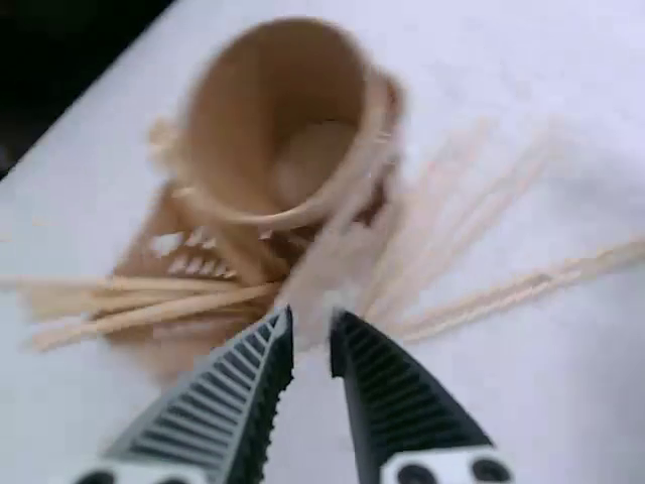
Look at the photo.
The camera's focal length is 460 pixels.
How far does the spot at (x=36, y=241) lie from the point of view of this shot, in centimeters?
43 centimeters
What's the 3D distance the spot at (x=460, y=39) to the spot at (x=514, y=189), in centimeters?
12 centimeters
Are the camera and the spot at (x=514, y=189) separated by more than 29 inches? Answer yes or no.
No
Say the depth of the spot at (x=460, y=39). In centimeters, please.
34 centimeters
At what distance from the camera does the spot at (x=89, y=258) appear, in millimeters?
418 millimeters
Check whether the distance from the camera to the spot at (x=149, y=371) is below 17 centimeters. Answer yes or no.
No
